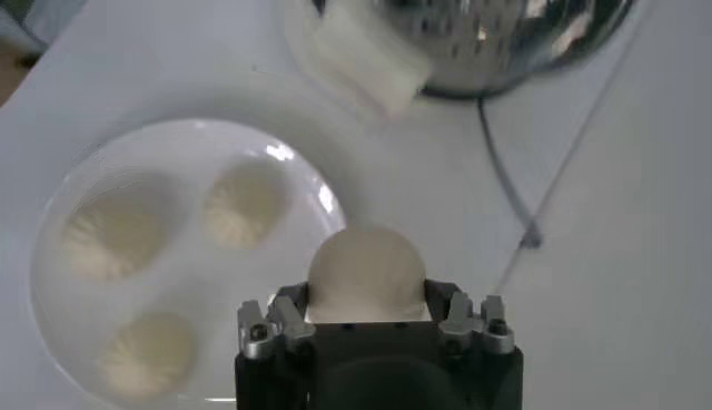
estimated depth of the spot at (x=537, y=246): 549 mm
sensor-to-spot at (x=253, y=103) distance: 416 mm
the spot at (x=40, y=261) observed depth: 340 mm
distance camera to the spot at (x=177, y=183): 388 mm
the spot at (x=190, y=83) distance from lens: 394 mm
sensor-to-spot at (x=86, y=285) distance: 366 mm
